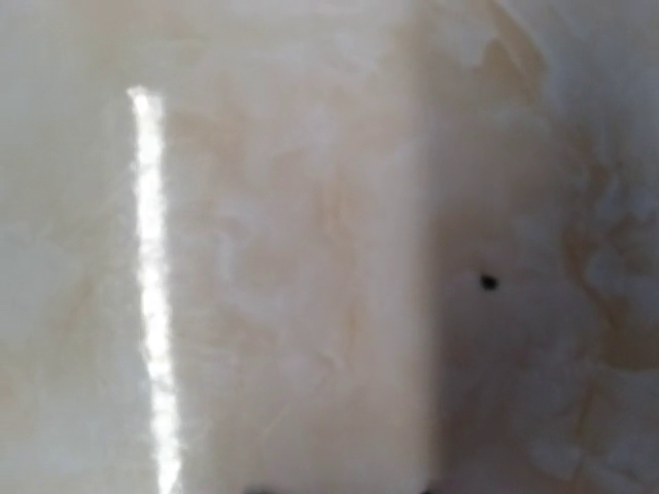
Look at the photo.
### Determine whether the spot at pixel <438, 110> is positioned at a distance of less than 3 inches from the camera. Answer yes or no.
No

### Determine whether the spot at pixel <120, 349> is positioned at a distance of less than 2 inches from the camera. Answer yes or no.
No

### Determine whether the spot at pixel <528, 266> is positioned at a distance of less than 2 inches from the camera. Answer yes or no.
No

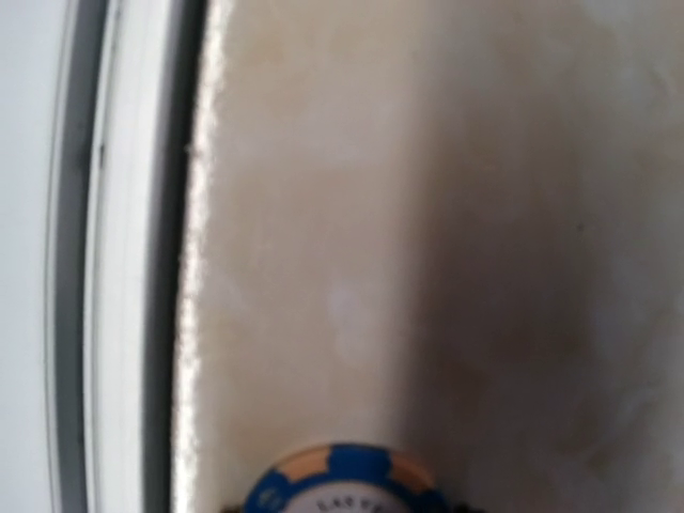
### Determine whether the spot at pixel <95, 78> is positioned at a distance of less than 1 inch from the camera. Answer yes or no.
No

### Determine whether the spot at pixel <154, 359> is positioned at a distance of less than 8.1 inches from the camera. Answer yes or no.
Yes

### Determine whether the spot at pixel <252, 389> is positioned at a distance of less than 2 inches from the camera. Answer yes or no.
No

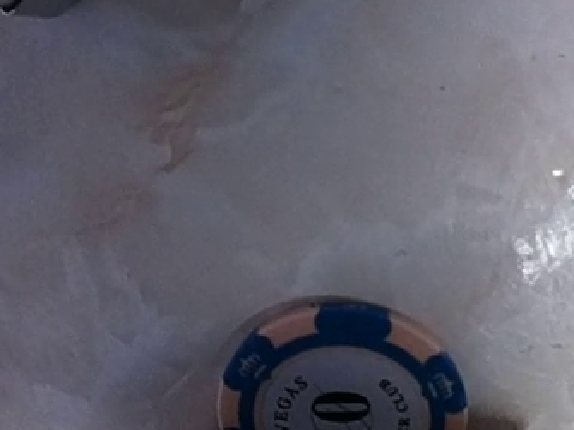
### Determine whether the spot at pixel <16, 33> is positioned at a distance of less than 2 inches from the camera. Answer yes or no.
No

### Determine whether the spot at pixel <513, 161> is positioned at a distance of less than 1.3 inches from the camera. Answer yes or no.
No

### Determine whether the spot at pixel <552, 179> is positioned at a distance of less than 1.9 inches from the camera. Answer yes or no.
No

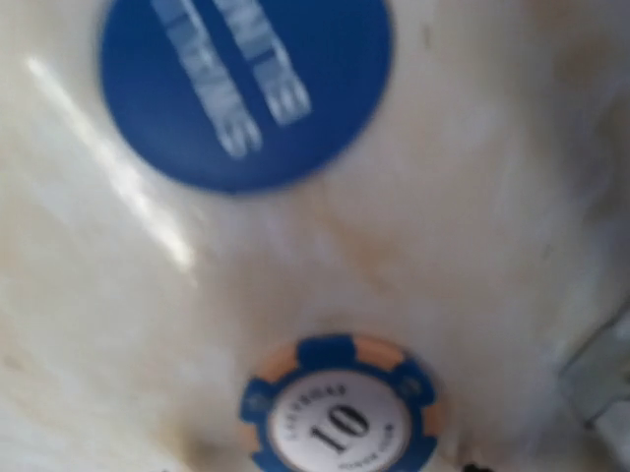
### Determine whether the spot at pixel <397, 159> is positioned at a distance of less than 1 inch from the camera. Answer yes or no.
No

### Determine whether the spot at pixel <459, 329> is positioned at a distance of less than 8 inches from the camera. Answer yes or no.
Yes

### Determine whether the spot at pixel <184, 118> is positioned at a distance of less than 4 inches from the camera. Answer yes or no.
Yes

